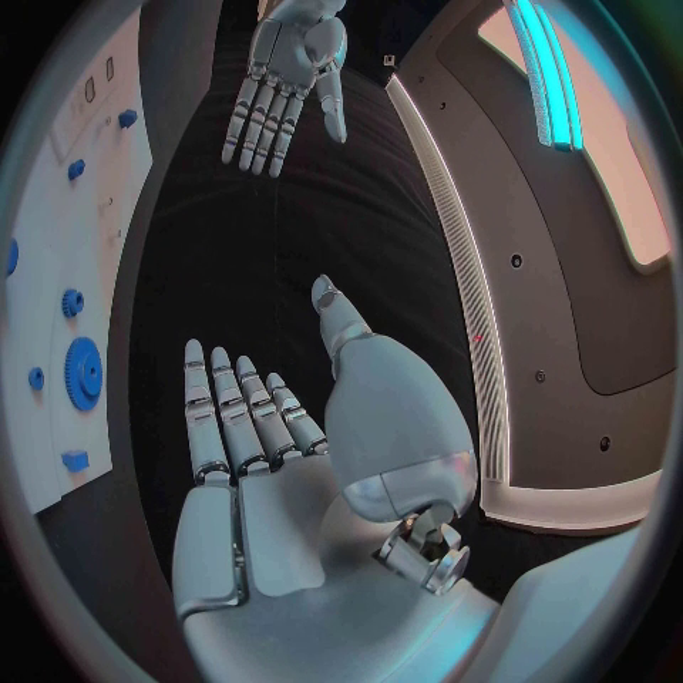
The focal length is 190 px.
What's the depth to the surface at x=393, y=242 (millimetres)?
668 mm
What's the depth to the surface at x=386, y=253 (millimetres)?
653 mm
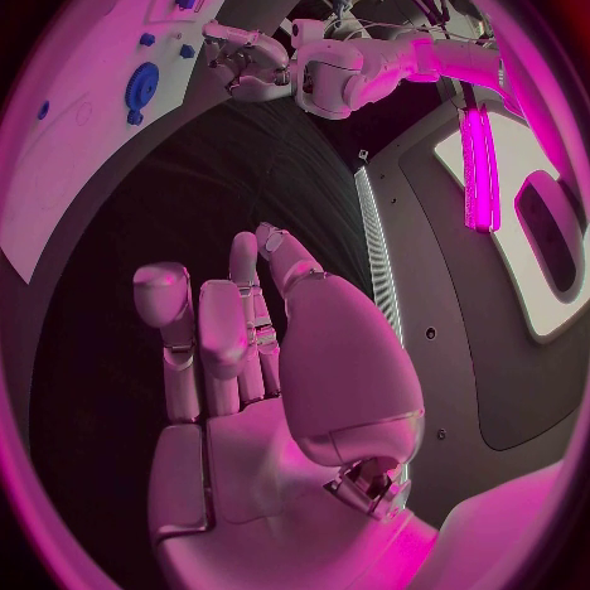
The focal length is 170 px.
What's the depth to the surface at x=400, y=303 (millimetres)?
1365 mm
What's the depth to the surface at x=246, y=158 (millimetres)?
902 mm
